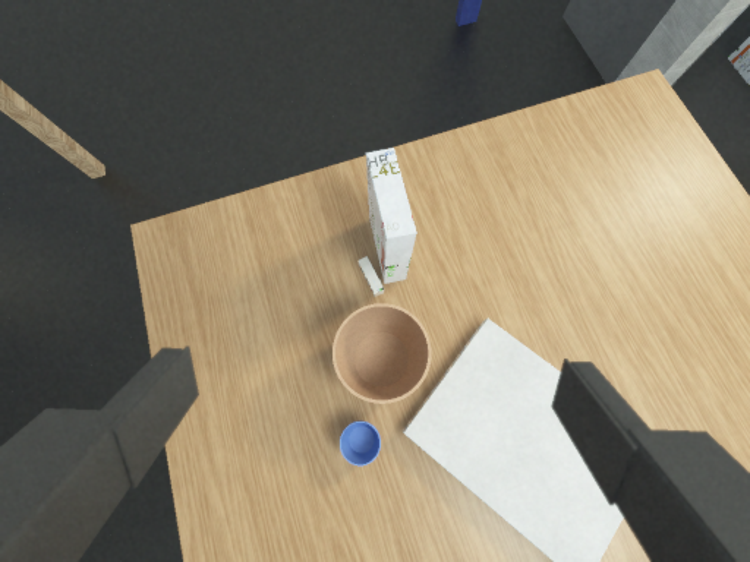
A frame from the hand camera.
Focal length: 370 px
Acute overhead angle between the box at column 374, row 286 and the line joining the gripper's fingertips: 62 deg
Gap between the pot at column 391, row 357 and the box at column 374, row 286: 38 mm
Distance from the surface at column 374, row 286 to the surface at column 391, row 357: 96 mm
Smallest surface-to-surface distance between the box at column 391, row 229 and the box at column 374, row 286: 6 mm
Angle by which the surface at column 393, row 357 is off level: 0 deg
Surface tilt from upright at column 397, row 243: 1 deg
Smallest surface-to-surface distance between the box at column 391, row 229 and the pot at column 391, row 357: 49 mm
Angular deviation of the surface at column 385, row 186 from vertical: 90 deg
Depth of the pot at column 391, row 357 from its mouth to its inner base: 90 mm
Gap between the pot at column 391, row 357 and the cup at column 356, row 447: 27 mm
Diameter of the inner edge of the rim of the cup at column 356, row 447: 44 mm
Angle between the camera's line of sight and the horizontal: 73 deg
